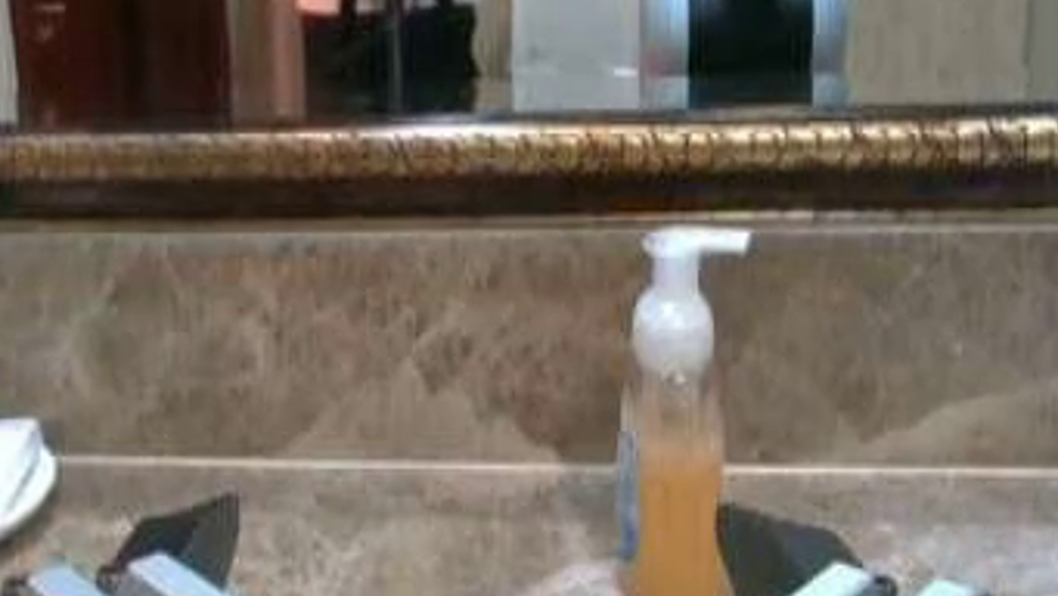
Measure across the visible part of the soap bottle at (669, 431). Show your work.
Physical size ≈ 5.1 cm
Endpoints: (623, 429), (725, 435)
Size in the image = √((725 − 623)² + (435 − 429)²) = 102 px
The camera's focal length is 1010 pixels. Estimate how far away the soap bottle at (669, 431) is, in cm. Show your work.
Distance from the camera = focal length × physical size ÷ size in the image = 1010 × 5.1 ÷ 102 = 50.5 cm
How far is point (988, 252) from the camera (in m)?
0.591
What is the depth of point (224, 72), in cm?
201.3
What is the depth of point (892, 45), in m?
2.686
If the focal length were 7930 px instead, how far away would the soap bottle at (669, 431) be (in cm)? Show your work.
Distance from the camera = focal length × physical size ÷ size in the image = 7930 × 5.1 ÷ 102 = 396.5 cm
